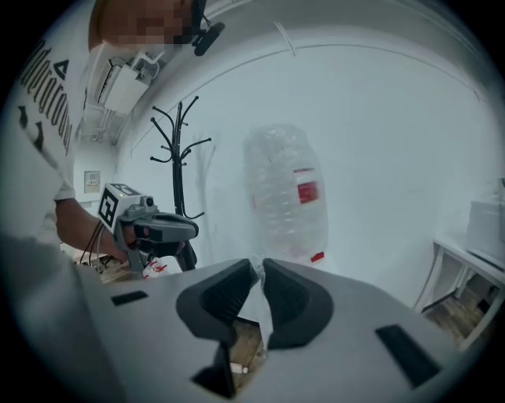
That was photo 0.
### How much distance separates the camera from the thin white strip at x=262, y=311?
59.5 cm

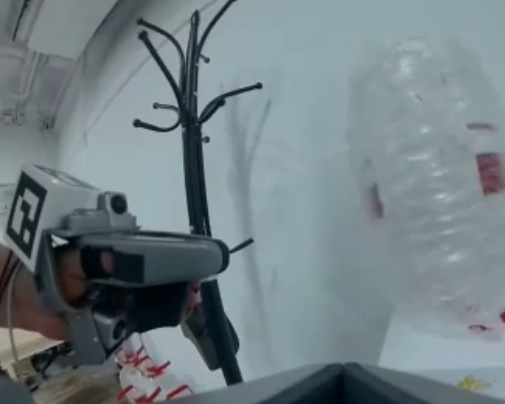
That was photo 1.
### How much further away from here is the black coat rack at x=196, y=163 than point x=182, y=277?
46.6 cm

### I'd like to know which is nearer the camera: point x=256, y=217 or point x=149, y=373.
Point x=256, y=217

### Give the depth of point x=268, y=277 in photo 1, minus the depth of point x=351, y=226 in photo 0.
27.4 cm

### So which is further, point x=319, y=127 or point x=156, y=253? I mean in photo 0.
Point x=319, y=127

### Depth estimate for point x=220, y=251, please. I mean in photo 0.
75.9 cm

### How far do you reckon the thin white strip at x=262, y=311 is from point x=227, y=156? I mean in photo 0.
100.2 cm

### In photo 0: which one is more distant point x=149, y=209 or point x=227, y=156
Point x=227, y=156

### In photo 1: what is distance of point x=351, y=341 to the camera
54.1 cm

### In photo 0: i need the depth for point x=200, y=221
81.6 cm

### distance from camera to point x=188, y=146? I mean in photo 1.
63.5 cm

